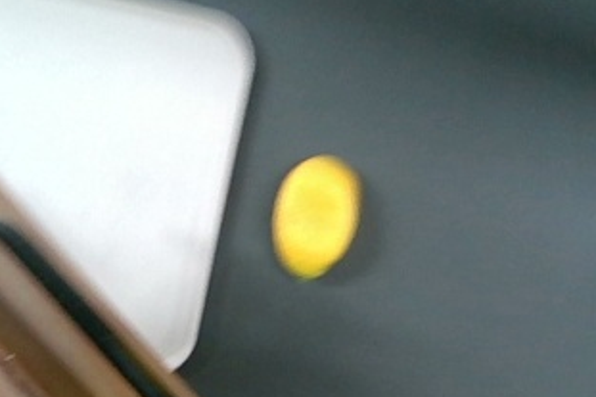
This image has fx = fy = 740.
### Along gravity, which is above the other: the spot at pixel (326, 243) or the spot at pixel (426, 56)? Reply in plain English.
The one that's higher is the spot at pixel (326, 243).

